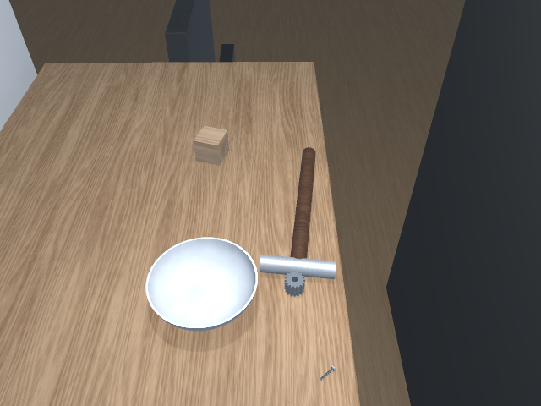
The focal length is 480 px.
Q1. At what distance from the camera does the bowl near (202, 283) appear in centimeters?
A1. 70.5 cm

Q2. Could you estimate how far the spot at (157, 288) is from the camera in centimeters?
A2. 67.8 cm

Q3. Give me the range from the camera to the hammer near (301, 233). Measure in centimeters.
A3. 74.6 cm

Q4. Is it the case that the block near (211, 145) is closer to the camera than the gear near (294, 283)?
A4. no

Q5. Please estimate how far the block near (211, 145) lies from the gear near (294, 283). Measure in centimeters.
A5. 32.0 cm

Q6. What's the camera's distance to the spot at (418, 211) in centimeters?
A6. 144.3 cm

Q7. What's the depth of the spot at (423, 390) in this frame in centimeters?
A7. 140.3 cm

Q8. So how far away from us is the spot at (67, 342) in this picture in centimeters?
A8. 64.4 cm

